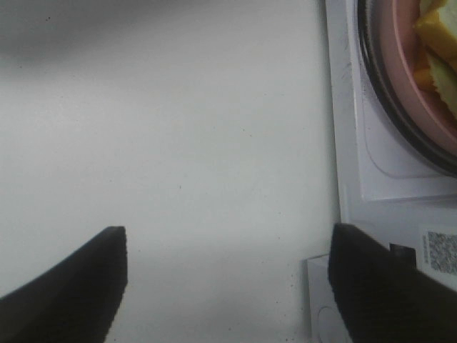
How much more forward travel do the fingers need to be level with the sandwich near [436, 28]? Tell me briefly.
6.3 inches from the fingertips.

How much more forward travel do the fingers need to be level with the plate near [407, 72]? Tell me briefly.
6.2 inches from the fingertips.

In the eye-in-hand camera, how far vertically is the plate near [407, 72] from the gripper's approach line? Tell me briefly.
Should be 1.5 inches up.

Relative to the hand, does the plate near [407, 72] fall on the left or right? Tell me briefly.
Right, I think.

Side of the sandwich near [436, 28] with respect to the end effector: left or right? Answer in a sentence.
That's right.

